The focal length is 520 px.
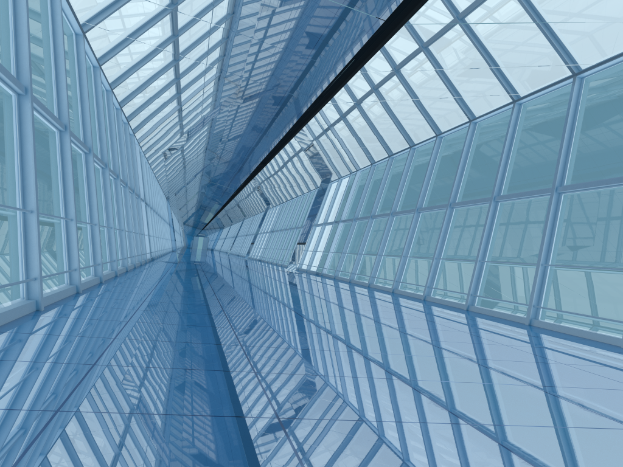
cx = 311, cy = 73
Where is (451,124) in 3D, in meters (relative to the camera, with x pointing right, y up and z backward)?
(3.75, -1.38, -13.83)

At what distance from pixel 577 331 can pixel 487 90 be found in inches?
180

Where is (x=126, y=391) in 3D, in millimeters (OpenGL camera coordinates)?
(-972, -1676, -2711)

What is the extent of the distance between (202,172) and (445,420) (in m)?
22.0

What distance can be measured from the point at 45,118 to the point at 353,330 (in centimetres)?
472

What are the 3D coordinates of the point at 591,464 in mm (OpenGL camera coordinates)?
(1226, -1716, -2258)

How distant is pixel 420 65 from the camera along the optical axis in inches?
325

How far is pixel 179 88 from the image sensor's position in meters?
11.8

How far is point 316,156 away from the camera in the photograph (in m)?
17.2

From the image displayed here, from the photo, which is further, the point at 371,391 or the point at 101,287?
the point at 101,287

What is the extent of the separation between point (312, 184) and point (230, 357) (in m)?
24.0

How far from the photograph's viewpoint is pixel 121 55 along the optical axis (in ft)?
35.2

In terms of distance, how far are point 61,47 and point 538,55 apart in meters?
7.58

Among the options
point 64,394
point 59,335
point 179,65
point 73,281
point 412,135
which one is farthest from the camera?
point 412,135

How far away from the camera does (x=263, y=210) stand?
160ft

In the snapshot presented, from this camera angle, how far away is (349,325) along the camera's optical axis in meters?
6.24

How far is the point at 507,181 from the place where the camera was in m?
38.7

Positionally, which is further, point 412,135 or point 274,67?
point 412,135

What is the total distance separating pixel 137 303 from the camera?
21.3ft

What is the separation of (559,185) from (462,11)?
15.7 ft

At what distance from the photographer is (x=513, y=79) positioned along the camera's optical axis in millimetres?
9765

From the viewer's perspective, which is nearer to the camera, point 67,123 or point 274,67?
point 67,123

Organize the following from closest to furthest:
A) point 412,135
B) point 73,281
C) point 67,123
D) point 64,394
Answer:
1. point 64,394
2. point 73,281
3. point 67,123
4. point 412,135
